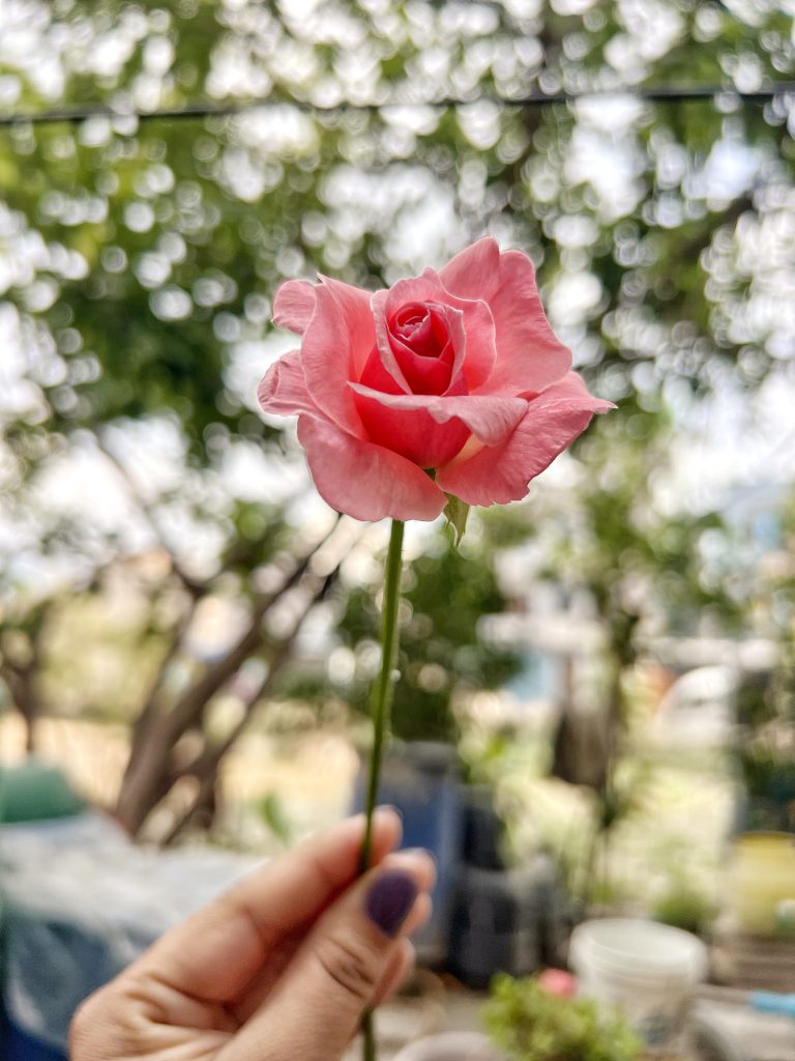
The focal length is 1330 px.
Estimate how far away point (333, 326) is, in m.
0.303
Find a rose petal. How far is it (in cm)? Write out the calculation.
Position in the image: (459, 406)
Endpoints: (349, 385), (519, 422)
Size in pixels = √((519 - 349)² + (422 - 385)²) = 174 px
True size ≈ 3.8 cm
Distance from the camera = focal length · true size / size in pixels = 1330 · 3.8 / 174 = 29.0 cm
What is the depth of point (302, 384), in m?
0.301
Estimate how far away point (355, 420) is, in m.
0.300
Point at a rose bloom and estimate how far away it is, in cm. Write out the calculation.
Position in the image: (428, 385)
Endpoints: (259, 395), (606, 401)
Size in pixels = √((606 - 259)² + (401 - 395)²) = 347 px
True size ≈ 7.8 cm
Distance from the camera = focal length · true size / size in pixels = 1330 · 7.8 / 347 = 29.9 cm
